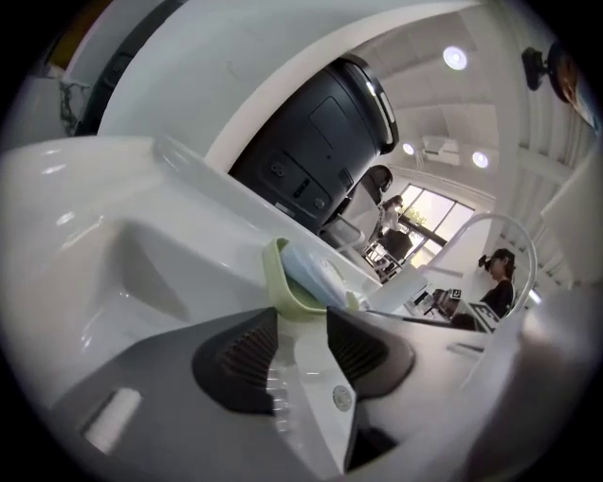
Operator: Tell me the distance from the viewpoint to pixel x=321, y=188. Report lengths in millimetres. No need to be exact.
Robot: 549
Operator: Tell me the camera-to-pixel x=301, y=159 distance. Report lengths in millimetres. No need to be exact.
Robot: 444
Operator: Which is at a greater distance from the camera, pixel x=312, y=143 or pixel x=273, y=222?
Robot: pixel x=312, y=143
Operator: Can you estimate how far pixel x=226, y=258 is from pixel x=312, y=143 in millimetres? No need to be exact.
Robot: 476
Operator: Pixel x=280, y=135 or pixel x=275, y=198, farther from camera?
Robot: pixel x=275, y=198
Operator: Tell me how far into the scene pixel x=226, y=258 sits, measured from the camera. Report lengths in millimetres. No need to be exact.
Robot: 99
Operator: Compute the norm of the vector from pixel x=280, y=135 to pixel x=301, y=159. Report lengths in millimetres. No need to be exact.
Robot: 105
